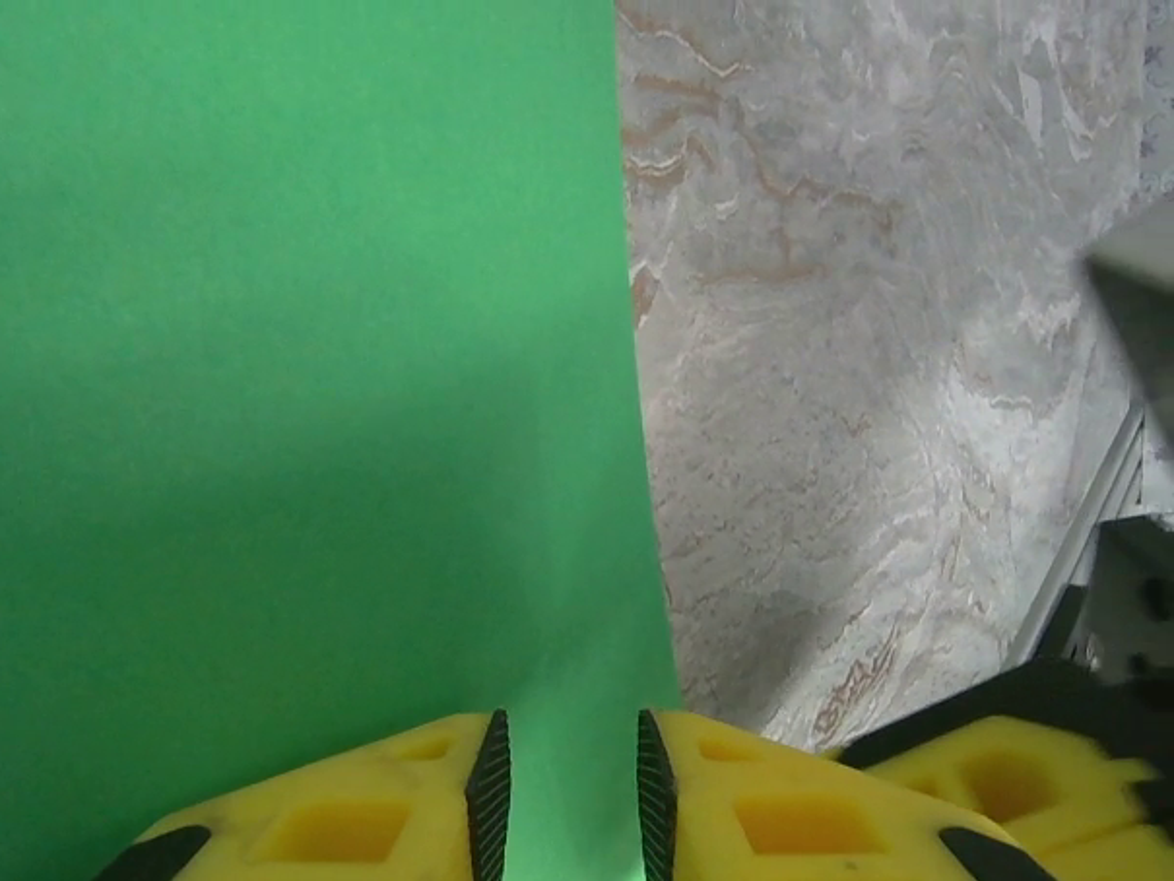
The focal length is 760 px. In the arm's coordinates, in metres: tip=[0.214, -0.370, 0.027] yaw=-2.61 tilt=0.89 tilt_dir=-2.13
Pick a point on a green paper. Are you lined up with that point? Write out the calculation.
Green paper: at (292, 486)
Where the gripper would land, going straight down: (498, 722)
Error right in the picture ~ -0.029 m
Error up in the picture ~ 0.035 m
Picture right, in the arm's axes = (cos(yaw), sin(yaw)) = (cos(-2.61), sin(-2.61)) = (-0.862, -0.507)
Picture up, in the arm's axes = (-sin(yaw), cos(yaw)) = (0.507, -0.862)
Move = error right * picture right + error up * picture up = -0.029 * (-0.862, -0.507) + 0.035 * (0.507, -0.862) = (0.043, -0.015) m
New position = tip + move = (0.214, -0.370) + (0.043, -0.015) = (0.257, -0.385) m
Length of the move = sqrt(0.043**2 + (-0.015)**2) = 0.046 m
Lined up (within 0.02 m)? 0.046 >= 0.02, so no
